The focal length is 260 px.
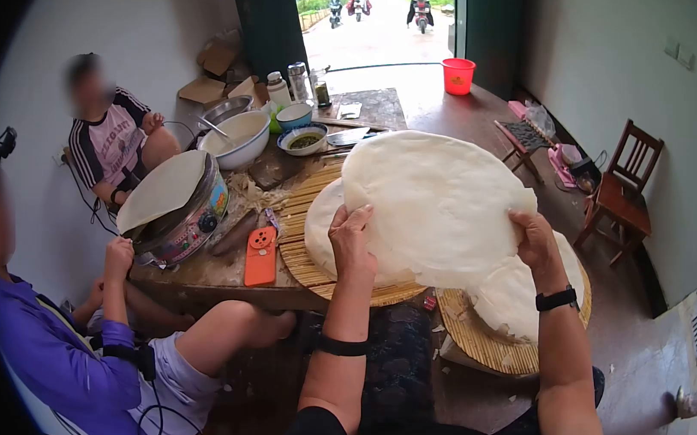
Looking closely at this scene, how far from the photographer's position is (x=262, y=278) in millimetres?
563

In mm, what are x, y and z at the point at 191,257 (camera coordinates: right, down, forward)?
(-444, 114, 639)

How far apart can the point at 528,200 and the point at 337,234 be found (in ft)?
1.127

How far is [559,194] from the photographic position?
1050mm

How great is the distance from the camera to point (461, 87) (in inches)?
69.64

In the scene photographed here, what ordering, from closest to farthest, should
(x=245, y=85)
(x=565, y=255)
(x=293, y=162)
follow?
(x=565, y=255) → (x=293, y=162) → (x=245, y=85)

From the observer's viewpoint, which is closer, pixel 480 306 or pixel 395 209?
pixel 395 209

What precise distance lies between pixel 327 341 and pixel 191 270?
0.481 meters

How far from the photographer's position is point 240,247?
2.079 ft

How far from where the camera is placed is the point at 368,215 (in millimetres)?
384

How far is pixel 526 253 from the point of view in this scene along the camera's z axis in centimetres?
36.4

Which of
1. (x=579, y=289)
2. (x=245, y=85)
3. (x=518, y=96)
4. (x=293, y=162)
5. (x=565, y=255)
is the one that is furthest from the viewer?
(x=245, y=85)

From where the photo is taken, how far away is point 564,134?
1.183 metres

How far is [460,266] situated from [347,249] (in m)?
0.172

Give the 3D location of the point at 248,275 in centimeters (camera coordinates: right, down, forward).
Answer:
(-23.2, 13.4, 56.9)

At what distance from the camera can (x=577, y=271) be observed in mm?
500

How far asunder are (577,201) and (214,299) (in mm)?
1634

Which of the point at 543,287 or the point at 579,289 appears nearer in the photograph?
the point at 543,287

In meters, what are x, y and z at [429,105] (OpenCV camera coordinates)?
(0.621, -0.879, 1.864)

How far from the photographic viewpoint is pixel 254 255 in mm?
601

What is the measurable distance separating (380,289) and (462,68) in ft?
6.350

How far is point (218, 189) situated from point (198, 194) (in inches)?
3.44

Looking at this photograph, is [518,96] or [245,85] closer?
[518,96]
